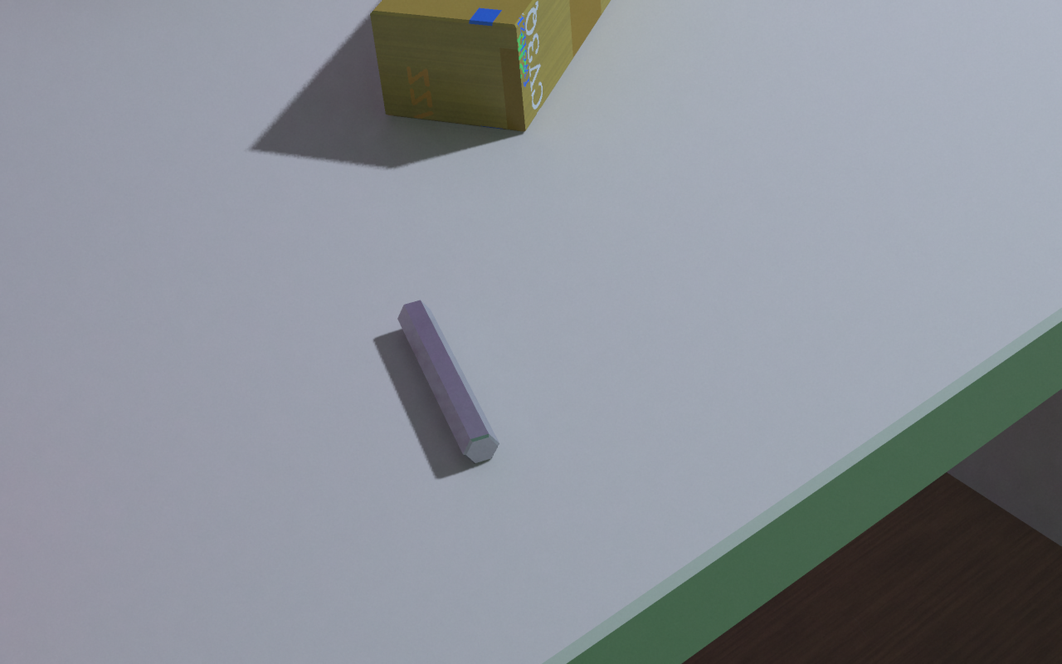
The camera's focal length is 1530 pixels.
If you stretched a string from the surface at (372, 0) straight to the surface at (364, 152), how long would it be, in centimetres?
Looks like 10.3cm.

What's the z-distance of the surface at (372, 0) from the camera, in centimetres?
Maybe 54.8cm.

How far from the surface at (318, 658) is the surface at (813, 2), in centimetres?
Around 30.7cm, point to point.

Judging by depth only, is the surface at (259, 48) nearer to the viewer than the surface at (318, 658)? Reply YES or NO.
NO

